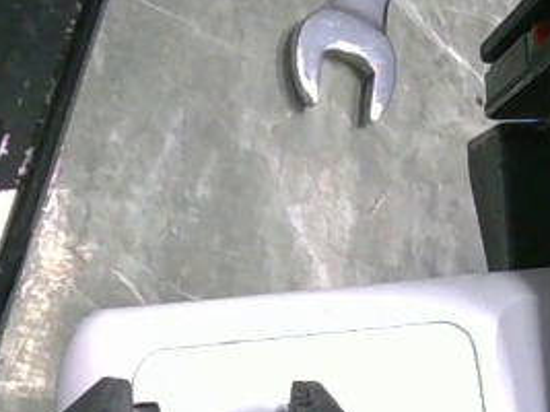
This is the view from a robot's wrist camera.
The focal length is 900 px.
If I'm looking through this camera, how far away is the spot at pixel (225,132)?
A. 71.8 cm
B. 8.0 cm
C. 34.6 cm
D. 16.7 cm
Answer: C. 34.6 cm
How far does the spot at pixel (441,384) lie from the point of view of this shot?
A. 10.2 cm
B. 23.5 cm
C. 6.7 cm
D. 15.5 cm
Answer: D. 15.5 cm
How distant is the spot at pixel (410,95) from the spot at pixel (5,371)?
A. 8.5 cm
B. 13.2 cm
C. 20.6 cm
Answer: C. 20.6 cm
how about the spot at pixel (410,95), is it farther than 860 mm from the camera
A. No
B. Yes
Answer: A. No
